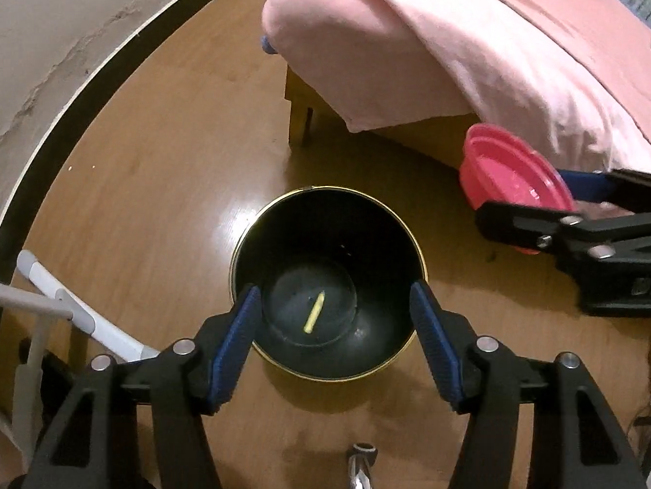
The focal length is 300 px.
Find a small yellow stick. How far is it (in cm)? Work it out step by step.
Location: (314, 312)
Endpoints: (306, 333), (324, 292)
Size in pixels = sqrt((324 - 306)^2 + (333 - 292)^2) = 45 px
True size ≈ 8.6 cm
Distance from the camera = focal length * true size / size in pixels = 300 * 8.6 / 45 = 57.3 cm
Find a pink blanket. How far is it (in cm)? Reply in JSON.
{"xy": [477, 27], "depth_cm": 27.3}
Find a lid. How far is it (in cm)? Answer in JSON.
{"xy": [512, 173], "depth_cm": 16.0}
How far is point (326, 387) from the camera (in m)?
0.507
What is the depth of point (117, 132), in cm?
61.9
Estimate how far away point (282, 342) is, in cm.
48.7
